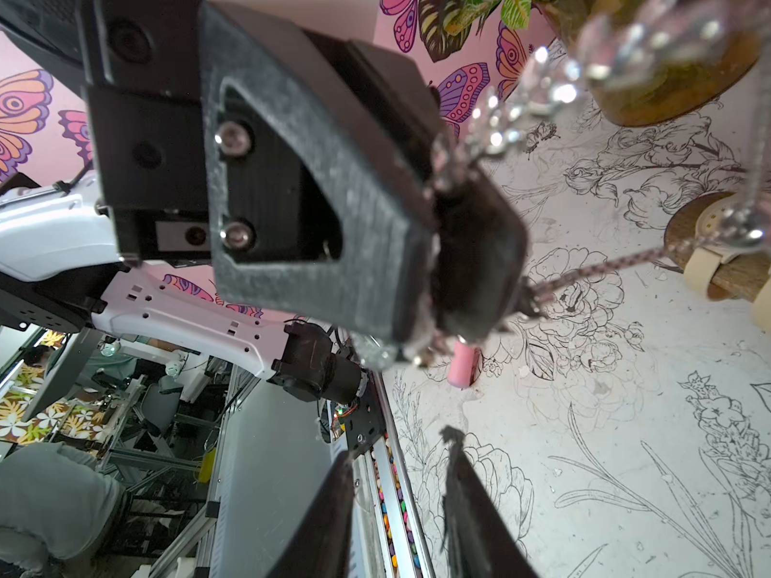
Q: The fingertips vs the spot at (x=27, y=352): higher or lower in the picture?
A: lower
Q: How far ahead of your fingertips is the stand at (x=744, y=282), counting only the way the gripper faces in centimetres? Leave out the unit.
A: 9.9
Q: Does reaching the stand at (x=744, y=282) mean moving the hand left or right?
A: right
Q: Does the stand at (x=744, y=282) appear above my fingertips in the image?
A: yes
